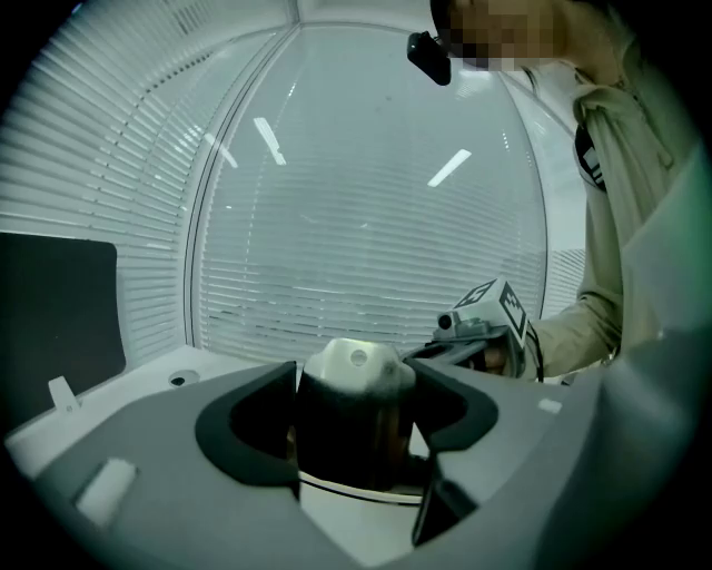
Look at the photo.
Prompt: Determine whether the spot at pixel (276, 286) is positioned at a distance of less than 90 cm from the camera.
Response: yes

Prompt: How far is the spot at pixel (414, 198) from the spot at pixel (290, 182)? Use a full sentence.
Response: As the crow flies, the spot at pixel (414, 198) to the spot at pixel (290, 182) is 32.7 cm.

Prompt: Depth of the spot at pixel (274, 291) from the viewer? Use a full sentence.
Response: The camera is separated from the spot at pixel (274, 291) by 41.0 cm.

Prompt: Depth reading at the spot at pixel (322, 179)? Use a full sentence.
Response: The spot at pixel (322, 179) lies at roughly 38.7 cm from the camera.

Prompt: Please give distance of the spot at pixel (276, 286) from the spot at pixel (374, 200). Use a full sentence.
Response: The segment joining the spot at pixel (276, 286) and the spot at pixel (374, 200) has a length of 33.2 cm.

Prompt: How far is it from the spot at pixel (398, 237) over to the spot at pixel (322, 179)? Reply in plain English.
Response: Straight-line distance, the spot at pixel (398, 237) to the spot at pixel (322, 179): 24.8 cm.

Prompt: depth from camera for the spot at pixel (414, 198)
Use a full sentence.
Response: The spot at pixel (414, 198) sits 40.0 cm from the camera.

